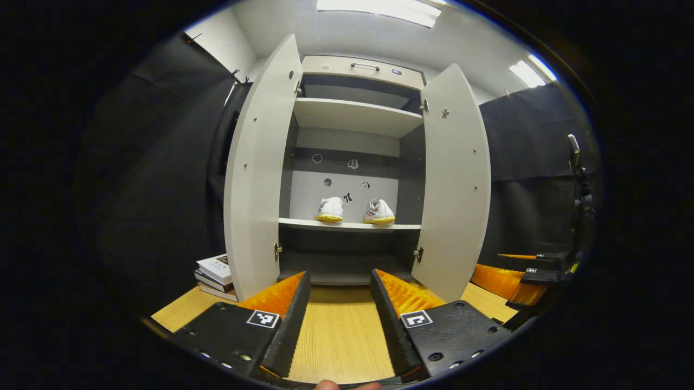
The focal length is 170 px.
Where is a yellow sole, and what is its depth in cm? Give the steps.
Location: (326, 218)
Opposite edges: (314, 218), (342, 218)
Apparent size = 342 − 314 = 28 px
Real size ≈ 7.9 cm
Depth = focal length × real size / apparent size = 170 × 7.9 / 28 = 48.0 cm
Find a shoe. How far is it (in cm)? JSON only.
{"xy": [379, 215], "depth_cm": 46.4}
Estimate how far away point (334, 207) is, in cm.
49.0
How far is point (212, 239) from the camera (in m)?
0.761
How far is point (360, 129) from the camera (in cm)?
70.6
